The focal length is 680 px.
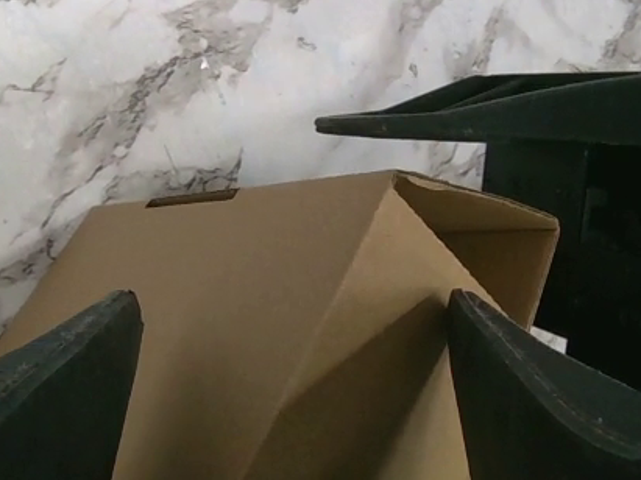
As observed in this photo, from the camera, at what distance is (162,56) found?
301 millimetres

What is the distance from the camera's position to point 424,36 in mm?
404

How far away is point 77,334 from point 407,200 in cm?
7.9

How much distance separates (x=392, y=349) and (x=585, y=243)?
0.118 m

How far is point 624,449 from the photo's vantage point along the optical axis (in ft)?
0.215

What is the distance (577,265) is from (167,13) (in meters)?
0.205

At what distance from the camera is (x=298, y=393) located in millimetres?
125

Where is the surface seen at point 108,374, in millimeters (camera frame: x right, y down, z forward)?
(-39, 25, 125)

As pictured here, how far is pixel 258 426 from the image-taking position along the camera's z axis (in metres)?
0.123

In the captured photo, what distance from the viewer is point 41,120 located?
10.57 inches

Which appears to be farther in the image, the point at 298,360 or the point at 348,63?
the point at 348,63

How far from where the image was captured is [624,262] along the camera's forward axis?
21.5cm

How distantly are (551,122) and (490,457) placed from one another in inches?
4.83

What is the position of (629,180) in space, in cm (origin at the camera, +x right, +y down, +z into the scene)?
(10.4, -2.0, 22.5)

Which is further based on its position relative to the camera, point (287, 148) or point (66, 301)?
point (287, 148)

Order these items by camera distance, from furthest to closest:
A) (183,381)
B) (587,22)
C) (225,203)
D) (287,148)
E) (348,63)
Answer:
(587,22)
(348,63)
(287,148)
(225,203)
(183,381)

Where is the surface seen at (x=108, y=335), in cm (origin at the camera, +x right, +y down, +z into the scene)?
(-3.9, 1.8, 12.5)

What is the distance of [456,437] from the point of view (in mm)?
155

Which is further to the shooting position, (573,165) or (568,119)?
(573,165)

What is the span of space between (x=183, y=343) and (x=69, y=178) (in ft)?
0.479

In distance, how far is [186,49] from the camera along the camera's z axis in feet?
1.010

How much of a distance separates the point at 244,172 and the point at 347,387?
208 mm

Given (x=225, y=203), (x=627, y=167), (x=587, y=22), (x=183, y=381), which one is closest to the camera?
(x=183, y=381)
